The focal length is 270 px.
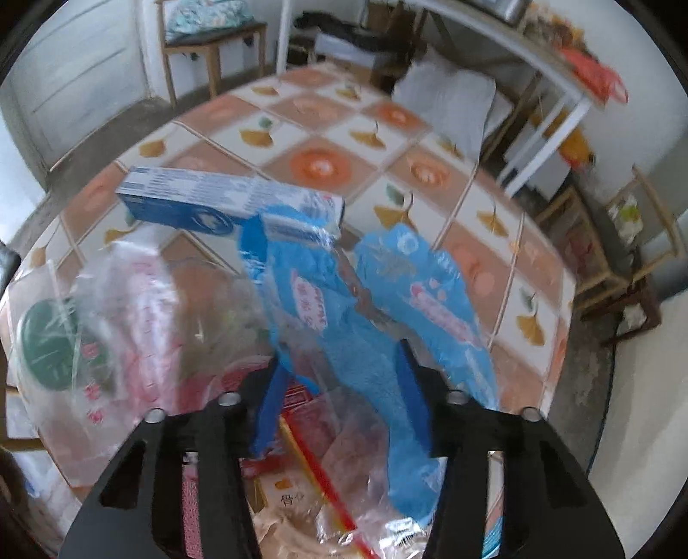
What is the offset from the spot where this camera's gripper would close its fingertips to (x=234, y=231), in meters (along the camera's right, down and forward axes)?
(-0.089, -0.080, 0.074)

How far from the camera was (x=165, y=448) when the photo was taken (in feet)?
0.171

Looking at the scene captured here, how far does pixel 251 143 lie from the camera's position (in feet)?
0.903

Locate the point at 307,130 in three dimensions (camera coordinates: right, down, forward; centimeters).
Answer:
(-4.4, -20.3, 30.4)

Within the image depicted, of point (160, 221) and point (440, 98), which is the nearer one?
point (160, 221)

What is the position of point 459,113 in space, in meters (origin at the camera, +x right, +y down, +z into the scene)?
(0.570, -0.822, 0.984)

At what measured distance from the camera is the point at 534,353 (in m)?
0.237

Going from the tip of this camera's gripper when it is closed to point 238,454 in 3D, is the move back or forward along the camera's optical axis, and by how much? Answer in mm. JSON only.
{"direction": "back", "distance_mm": 70}

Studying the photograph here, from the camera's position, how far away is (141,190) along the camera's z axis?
0.564ft

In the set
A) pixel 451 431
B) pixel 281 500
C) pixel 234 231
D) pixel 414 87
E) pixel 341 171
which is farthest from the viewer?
pixel 414 87

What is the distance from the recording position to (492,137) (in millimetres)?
1074

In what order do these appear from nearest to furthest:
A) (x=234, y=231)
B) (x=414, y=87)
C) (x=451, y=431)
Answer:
(x=451, y=431), (x=234, y=231), (x=414, y=87)

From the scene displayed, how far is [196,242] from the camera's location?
0.691ft

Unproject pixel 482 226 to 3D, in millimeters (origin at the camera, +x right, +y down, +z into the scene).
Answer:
(178, -72, 294)

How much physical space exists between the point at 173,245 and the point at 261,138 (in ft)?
0.571

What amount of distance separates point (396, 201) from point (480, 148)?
1.207 m

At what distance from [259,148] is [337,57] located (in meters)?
0.985

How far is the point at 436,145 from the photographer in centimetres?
35.0

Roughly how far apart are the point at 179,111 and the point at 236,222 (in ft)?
4.454

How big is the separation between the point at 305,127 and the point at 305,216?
20.0cm

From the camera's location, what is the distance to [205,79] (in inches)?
41.50

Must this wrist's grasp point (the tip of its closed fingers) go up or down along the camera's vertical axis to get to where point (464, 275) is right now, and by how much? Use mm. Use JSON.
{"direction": "up", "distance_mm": 46}

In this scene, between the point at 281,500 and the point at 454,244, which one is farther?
the point at 454,244

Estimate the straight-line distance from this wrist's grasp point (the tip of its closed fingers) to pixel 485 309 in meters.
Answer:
0.189

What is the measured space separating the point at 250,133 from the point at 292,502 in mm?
375

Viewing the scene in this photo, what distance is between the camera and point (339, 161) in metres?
0.288

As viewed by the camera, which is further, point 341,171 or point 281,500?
point 341,171
